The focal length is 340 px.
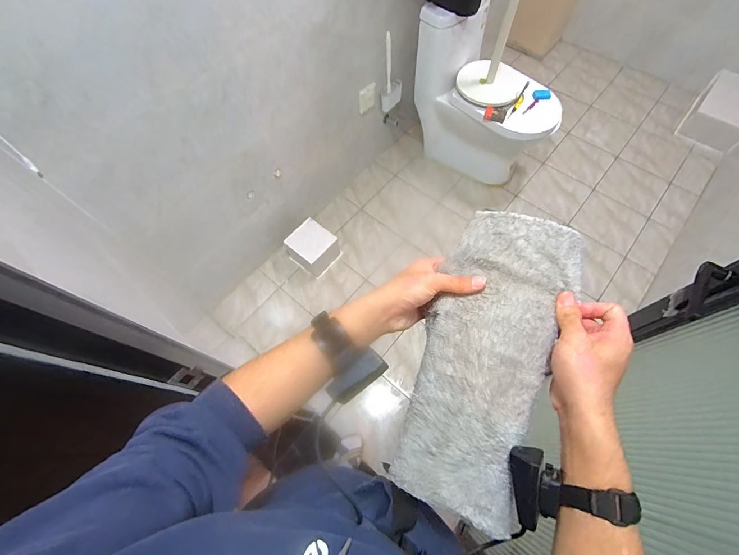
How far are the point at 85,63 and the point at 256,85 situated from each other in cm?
48.8

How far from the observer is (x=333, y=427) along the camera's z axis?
1.354 m

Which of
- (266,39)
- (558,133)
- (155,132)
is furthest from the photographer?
(558,133)

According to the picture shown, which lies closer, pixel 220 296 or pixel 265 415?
pixel 265 415

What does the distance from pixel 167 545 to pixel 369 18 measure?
1.614m

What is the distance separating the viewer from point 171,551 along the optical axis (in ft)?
0.723

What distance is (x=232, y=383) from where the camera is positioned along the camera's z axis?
1.191ft

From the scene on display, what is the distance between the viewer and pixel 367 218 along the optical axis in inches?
71.15

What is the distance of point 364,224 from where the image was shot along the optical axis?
179.9 centimetres

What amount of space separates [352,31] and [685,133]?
7.043ft

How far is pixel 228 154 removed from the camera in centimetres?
119.9

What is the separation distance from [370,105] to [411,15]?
0.380m

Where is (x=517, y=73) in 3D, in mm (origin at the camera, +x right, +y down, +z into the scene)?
(686, -943, 1573)

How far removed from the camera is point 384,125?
1.825 m

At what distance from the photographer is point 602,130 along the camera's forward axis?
2049 mm

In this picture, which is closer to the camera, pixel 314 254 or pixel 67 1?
pixel 67 1

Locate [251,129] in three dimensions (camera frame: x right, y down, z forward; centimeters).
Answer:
(-42.4, -53.3, 122.3)

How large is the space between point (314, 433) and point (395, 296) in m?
1.144

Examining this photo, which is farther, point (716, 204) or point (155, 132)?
point (716, 204)

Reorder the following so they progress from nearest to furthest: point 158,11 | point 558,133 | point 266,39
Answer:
point 158,11, point 266,39, point 558,133

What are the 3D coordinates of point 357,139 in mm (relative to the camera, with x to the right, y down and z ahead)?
(-61, -697, 1708)

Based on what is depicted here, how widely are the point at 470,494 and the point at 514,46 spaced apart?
2.603 meters

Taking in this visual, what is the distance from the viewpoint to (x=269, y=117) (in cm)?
125.8
